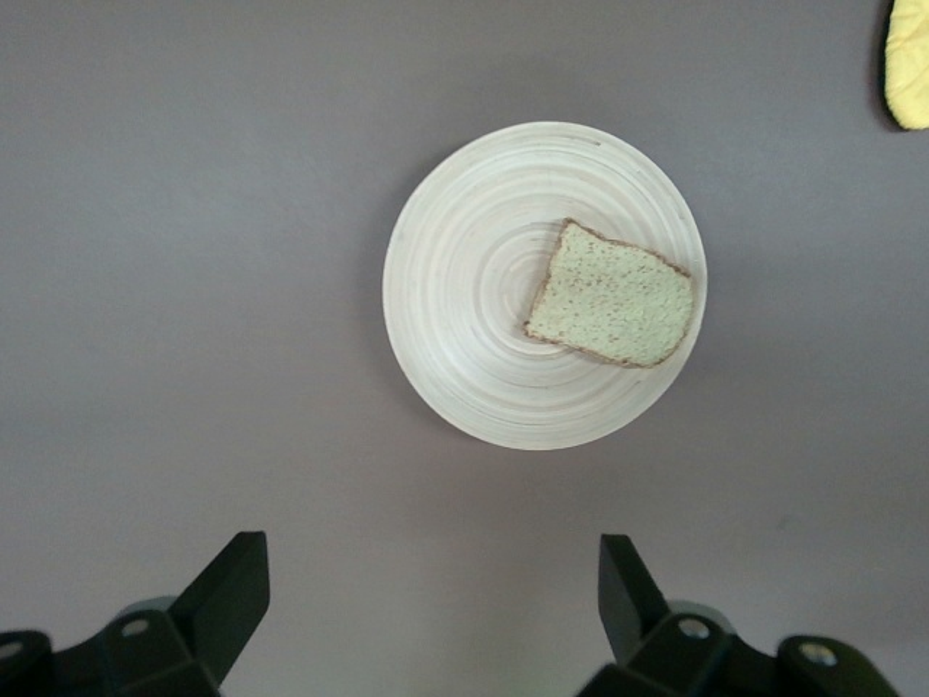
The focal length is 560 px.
1. Tell me if the bread is further right than the fingers. Write 1 for yes and 0 for no.
1
2. How much more forward travel do the fingers need to be level with the plate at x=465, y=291? Roughly is fine.
39cm in the pointing direction.
3. How far forward along the approach axis does the bread sit relative to the gripper's fingertips? Roughly is fine.
About 37cm.
4. I'm trying to aim at the plate — tell me the sideways and up/down shift. Roughly is fine.
1cm right and 9cm up, then it's aligned.
5. Based on the hand-eye camera, up or down to aim at the bread?
Should be up.
